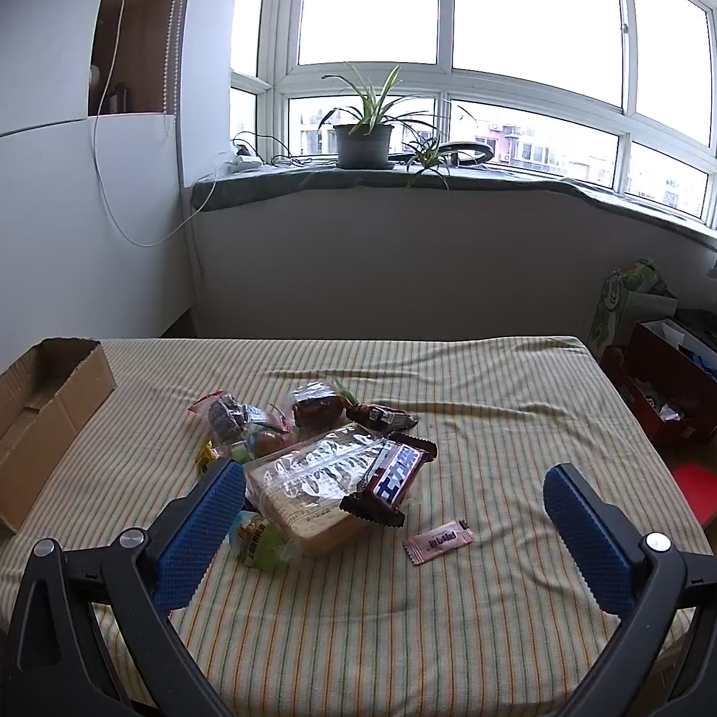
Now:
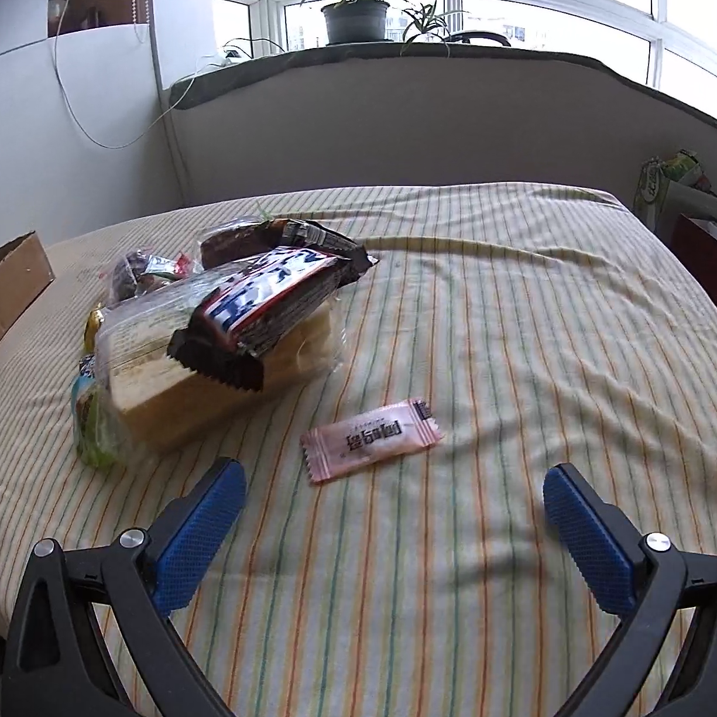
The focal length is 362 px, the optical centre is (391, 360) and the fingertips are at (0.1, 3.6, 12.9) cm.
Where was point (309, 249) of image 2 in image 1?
[398, 439]
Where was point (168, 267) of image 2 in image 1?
[263, 417]
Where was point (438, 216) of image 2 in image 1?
[451, 378]
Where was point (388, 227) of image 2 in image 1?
[418, 390]
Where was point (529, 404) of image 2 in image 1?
[516, 517]
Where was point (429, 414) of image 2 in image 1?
[467, 526]
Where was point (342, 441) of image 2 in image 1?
[426, 543]
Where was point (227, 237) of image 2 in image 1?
[313, 403]
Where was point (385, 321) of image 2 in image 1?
[432, 470]
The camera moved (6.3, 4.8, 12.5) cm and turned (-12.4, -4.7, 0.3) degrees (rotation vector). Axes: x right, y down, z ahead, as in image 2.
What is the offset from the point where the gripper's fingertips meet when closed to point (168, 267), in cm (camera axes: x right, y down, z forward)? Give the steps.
Same point in image 1: (263, 417)
Lens distortion: too large to triangulate
Depth by eye ≈ 21.2 cm
Right of the camera ≈ -15.7 cm
Down from the camera ≈ -6.5 cm
From the fingertips = (right, down, depth) - fingertips = (-15.7, -6.5, 21.2) - (0.1, 3.6, 12.9) = (-15.8, -10.1, 8.3) cm
Between the fingers? no
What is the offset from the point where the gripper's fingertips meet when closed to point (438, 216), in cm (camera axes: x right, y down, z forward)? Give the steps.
Same point in image 1: (451, 378)
Lens distortion: too large to triangulate
Depth by eye ≈ 27.3 cm
Right of the camera ≈ 3.8 cm
Down from the camera ≈ -11.6 cm
From the fingertips = (right, down, depth) - fingertips = (3.8, -11.6, 27.3) - (0.1, 3.6, 12.9) = (3.7, -15.2, 14.4) cm
Between the fingers? no
